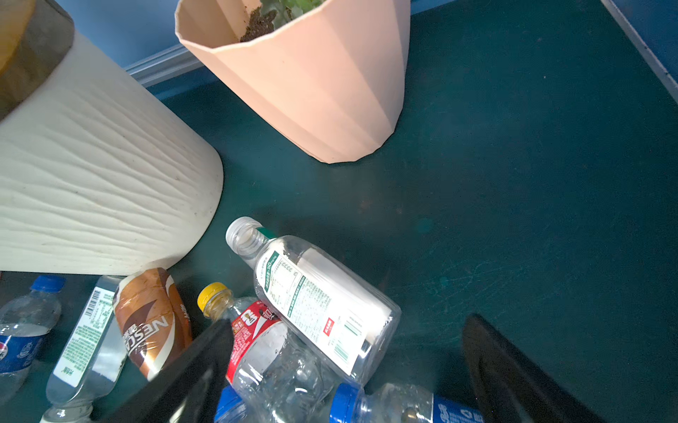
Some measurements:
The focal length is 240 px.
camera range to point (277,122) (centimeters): 22.3
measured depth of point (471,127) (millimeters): 272
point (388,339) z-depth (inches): 7.8
